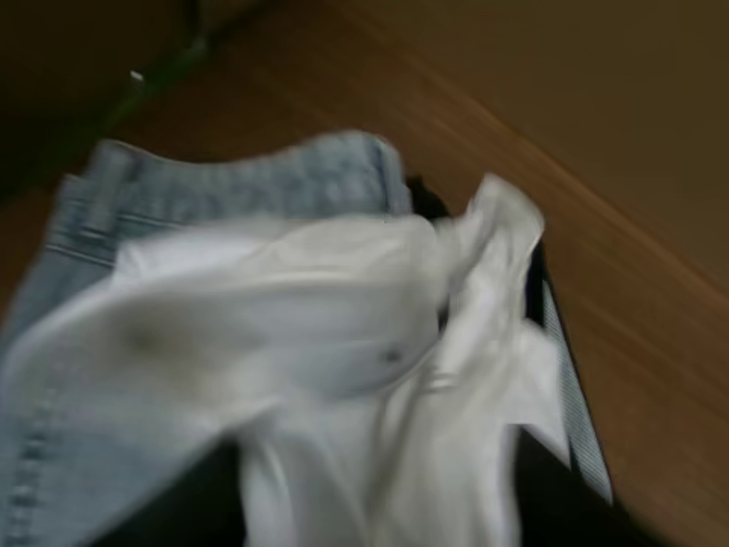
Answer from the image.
Camera distance of the point at [608, 395] (mm)? A rough figure will do. Write numbers in words.

Three hundred forty-five millimetres

Estimate the real-world distance between the point at [104, 473] and the point at [608, 395]. I need it in mm. A rough figure will do. Write numbers in words.

Three hundred twenty-three millimetres

I need the depth offset of the point at [368, 178] relative to the point at [104, 473], please. I need it in mm. A rough figure will do. Write numbers in words.

Eighty-four millimetres

Measure how far the point at [368, 178] and the point at [586, 242] are from each other. I need it in mm. A rough figure will do. Write numbers in words.

One hundred eighty-five millimetres

If I'm looking through this camera, how far away is the point at [611, 344] (mm)? A rough figure will do. Write numbers in words.

Three hundred sixty millimetres

Camera distance of the point at [369, 120] (mm)? A rough figure will do. Write numbers in words.

Three hundred eighty-one millimetres

What is the distance between the camera and the point at [410, 471] (mm)? A rough figure will do. Write numbers in words.

Two hundred sixty-eight millimetres

Distance of the point at [586, 242] from the lens (mm)? A rough figure will do. Write numbers in words.

Three hundred eighty-seven millimetres

